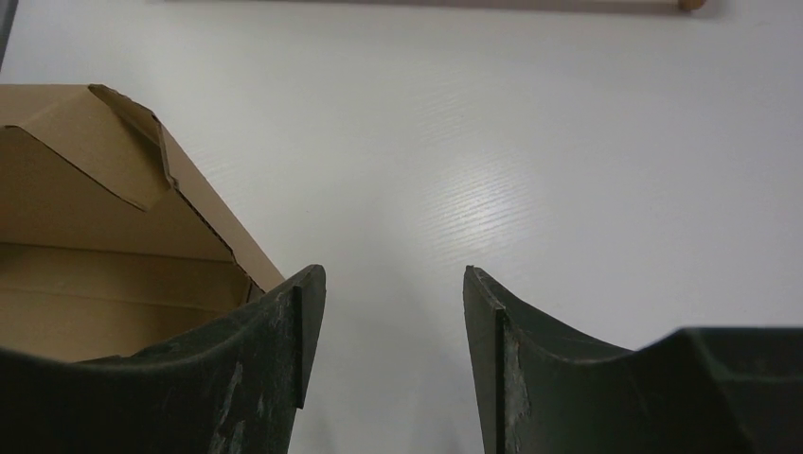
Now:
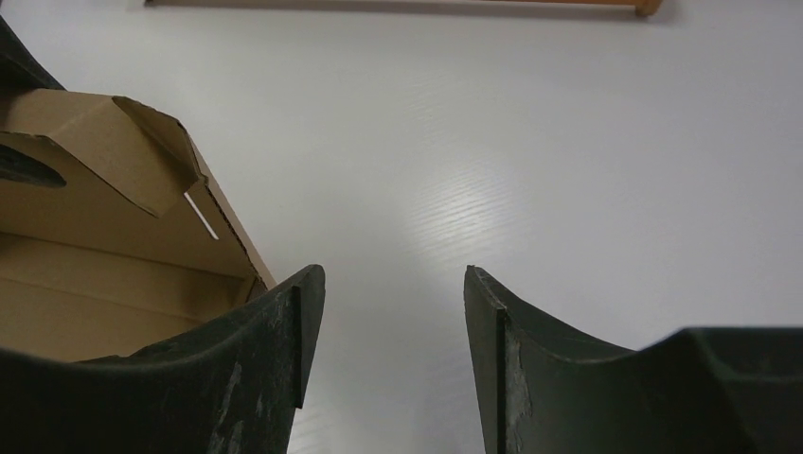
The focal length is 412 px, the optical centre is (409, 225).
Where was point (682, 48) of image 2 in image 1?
[723, 46]
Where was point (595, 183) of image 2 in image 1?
[618, 188]
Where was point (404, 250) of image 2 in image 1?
[412, 245]
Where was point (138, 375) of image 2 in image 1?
on the gripper
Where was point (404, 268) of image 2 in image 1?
[410, 265]
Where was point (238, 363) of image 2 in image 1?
on the gripper
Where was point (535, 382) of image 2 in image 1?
on the gripper
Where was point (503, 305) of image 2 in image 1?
on the gripper
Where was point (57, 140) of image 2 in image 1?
moved
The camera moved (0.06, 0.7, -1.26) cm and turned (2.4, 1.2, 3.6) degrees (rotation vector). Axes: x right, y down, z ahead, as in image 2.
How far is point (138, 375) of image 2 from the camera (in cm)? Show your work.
Match in image 1: it moves with the camera, so can't triangulate
Depth ~ 5.0 cm
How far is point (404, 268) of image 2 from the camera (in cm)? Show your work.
Match in image 1: (410, 265)
Lens distortion: small
Corrected for the turn = (410, 265) rotated by (-2.4, -1.2, -3.6) degrees = (404, 283)
Disparity in y = 283 - 268 = 15 px
Pixels from centre = 283 - 225 = 58 px
Depth = (focal length * move down - pixels from centre * move ahead) / disparity = (412 * 0.7 - 58 * (-1.26)) / 15 = (288.4 - (-73.08)) / 15 = 361.48 / 15 = 24.1 cm
